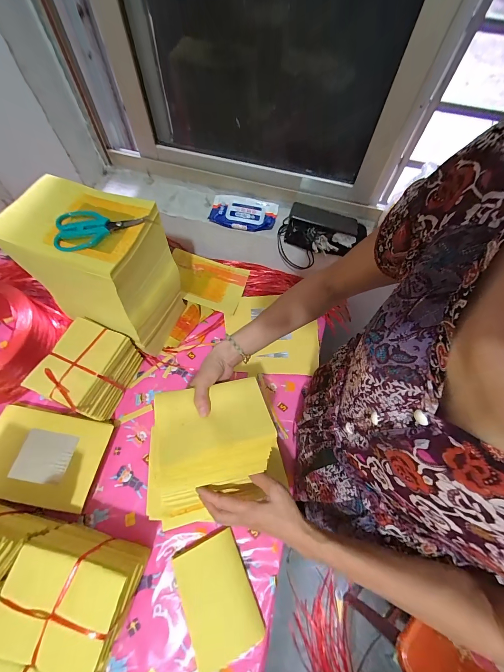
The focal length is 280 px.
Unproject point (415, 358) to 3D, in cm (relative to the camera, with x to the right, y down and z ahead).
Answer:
(14.0, 1.9, 23.6)

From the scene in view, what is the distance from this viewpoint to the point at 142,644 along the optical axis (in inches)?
17.94

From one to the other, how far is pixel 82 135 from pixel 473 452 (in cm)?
101.1

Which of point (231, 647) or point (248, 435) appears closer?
point (248, 435)

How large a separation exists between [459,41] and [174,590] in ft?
3.362

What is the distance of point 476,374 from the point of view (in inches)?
7.08

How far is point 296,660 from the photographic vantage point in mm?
982

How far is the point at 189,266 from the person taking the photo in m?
0.782

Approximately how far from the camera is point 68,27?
0.635m

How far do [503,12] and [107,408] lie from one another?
101.0 centimetres

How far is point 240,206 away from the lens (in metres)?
0.712

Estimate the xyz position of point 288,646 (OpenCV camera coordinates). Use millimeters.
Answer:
(133, 1125, 999)

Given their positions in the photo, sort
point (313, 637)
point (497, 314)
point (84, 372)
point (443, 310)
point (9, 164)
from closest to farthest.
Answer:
point (497, 314) < point (443, 310) < point (84, 372) < point (9, 164) < point (313, 637)

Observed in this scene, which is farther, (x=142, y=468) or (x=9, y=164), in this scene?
(x=9, y=164)

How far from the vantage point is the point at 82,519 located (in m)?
0.530

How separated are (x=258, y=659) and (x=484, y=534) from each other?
497 mm

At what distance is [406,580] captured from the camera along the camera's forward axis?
31.4cm

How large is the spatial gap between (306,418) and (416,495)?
0.267m

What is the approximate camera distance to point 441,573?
0.311 metres

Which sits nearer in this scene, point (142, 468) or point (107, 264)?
point (107, 264)

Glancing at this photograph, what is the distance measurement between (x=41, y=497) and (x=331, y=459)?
539 mm

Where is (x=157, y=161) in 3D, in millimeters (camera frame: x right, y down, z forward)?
(-250, -463, 729)

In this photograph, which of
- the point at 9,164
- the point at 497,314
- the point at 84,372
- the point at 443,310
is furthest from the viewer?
the point at 9,164
